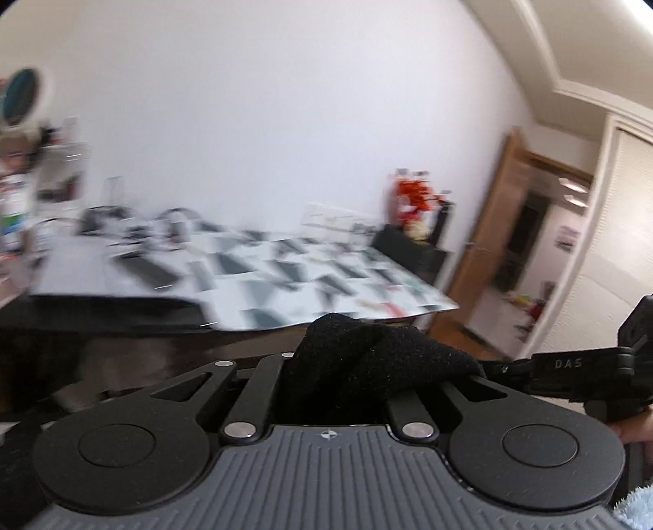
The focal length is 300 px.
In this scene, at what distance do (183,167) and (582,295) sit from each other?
2589 mm

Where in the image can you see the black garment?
(367, 359)

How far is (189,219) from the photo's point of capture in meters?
1.002

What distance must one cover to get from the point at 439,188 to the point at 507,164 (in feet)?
3.130

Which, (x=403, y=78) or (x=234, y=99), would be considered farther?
(x=403, y=78)

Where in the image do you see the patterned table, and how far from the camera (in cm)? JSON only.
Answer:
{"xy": [286, 277], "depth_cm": 82.7}

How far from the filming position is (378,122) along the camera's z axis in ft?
4.254

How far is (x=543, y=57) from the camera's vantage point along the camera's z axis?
4.376ft

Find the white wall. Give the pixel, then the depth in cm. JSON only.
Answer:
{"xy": [286, 102], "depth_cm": 101.8}

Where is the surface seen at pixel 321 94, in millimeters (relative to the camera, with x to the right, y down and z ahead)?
(-25, -689, 1078)

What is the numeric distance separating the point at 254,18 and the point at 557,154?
2663 millimetres

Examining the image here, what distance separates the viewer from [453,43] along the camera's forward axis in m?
1.314

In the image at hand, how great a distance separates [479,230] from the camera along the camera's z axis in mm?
2259

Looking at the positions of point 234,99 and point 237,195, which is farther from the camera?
point 237,195

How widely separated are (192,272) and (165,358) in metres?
0.342

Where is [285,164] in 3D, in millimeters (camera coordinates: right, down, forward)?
(-166, -403, 1135)

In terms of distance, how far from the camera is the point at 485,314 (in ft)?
10.102

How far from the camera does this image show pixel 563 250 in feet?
8.105

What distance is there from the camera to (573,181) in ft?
6.509

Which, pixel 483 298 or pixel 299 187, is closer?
pixel 299 187
